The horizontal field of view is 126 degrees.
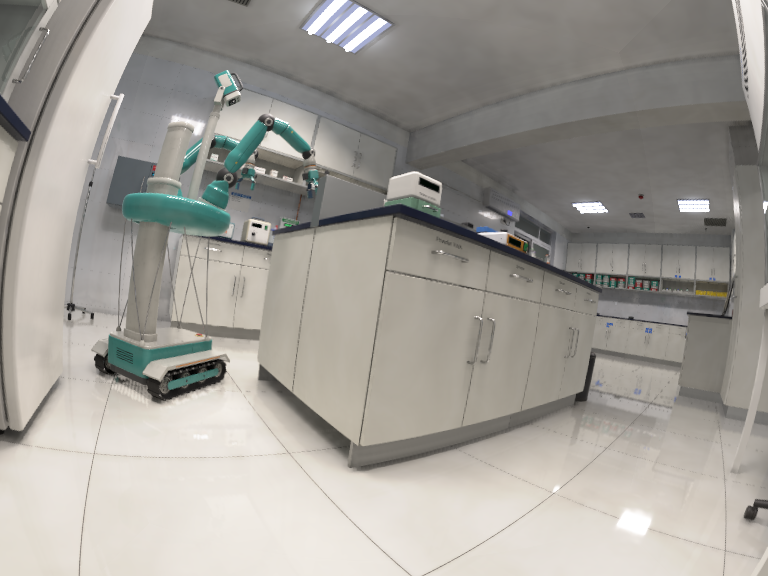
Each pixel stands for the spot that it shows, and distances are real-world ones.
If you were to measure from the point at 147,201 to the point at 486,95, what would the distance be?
3459 millimetres

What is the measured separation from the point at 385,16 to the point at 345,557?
3360mm

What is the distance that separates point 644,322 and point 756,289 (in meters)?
4.99

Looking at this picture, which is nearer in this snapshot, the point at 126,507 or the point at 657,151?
the point at 126,507

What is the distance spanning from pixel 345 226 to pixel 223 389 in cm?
101.5

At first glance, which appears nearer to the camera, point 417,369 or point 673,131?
point 417,369

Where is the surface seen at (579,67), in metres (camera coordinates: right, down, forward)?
(1.795, -2.025, 2.393)

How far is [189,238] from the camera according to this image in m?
2.52

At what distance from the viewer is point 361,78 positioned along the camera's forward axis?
132.31 inches

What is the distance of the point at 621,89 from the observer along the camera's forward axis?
222.1 centimetres

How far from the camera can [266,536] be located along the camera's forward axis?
0.61 meters

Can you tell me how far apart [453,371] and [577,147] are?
4.16m

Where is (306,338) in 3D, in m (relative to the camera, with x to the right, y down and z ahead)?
(-0.314, 0.204, 1.375)

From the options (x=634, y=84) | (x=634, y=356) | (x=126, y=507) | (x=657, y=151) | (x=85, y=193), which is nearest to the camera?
(x=126, y=507)

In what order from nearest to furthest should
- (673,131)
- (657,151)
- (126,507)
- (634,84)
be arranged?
(126,507) < (634,84) < (673,131) < (657,151)

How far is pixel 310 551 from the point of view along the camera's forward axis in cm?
59.5

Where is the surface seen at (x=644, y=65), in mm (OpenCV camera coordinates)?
(2292, -1958, 2004)

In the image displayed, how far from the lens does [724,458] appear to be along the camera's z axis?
39.48 inches

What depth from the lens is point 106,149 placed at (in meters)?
2.40

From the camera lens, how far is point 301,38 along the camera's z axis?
2698 mm

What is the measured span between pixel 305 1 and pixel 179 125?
190.8 centimetres

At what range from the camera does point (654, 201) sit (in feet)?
15.44

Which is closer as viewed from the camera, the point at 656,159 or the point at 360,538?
the point at 360,538
